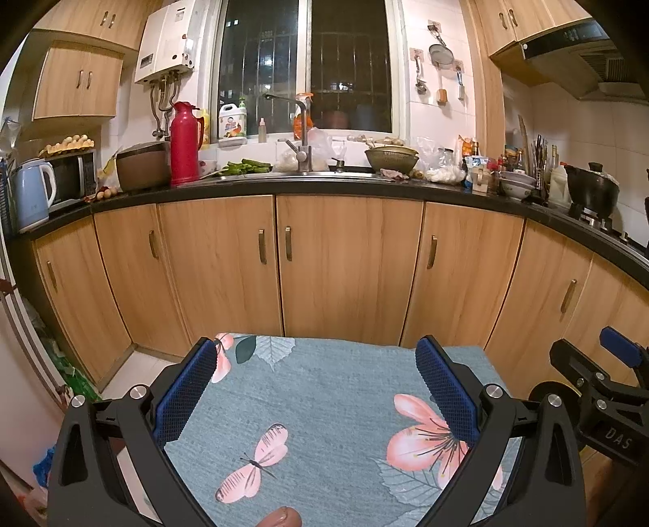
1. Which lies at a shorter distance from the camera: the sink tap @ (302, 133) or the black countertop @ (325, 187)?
the black countertop
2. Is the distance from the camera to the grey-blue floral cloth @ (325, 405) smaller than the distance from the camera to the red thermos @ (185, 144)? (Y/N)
Y
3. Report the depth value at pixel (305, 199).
66.6 centimeters
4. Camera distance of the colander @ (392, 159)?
90.6 centimeters
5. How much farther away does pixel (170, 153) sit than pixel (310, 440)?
49.5 centimeters
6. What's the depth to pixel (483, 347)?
85.7 centimeters
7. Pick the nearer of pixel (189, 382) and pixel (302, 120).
pixel (189, 382)
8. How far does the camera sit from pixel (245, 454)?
29.0 centimeters
